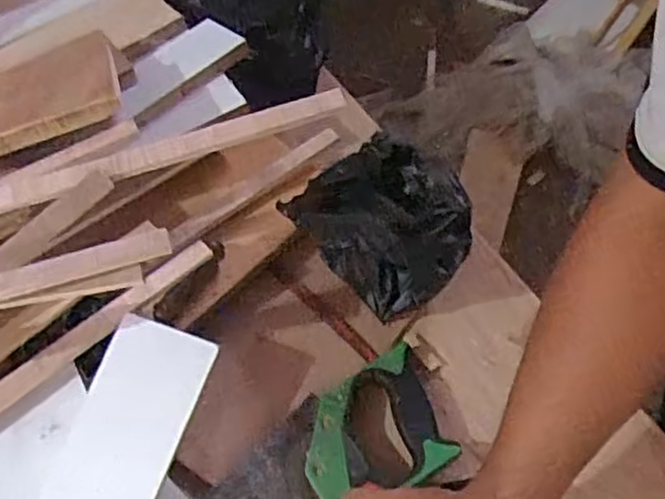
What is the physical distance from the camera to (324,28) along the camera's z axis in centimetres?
84.9

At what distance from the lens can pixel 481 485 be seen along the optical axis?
48.7 centimetres

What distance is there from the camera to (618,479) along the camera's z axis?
0.620 metres

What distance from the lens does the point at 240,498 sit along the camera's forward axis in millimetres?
586

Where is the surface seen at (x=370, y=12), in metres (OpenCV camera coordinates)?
(0.047, -0.293, 0.868)

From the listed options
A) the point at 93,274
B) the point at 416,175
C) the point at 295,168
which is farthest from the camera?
the point at 295,168

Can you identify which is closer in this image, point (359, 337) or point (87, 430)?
point (87, 430)

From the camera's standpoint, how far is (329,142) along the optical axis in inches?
28.95

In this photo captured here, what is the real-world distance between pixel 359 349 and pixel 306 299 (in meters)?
0.075

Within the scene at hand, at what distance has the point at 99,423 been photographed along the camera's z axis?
0.595 m

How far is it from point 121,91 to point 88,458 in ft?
1.089

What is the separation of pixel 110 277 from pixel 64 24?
0.478 meters

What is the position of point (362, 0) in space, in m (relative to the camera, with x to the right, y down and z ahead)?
(0.036, -0.299, 0.844)

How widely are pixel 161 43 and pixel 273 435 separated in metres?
0.443

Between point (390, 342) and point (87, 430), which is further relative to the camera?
point (390, 342)

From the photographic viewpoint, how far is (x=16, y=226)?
22.10 inches

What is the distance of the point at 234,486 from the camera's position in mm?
595

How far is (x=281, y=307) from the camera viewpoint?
2.289 ft

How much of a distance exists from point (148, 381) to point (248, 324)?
118mm

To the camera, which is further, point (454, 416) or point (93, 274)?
point (454, 416)

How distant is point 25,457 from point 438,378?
14.46 inches

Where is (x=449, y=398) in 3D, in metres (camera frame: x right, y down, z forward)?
(0.109, 0.138, 0.654)

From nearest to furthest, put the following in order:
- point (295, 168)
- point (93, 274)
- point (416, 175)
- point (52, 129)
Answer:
point (93, 274)
point (52, 129)
point (416, 175)
point (295, 168)
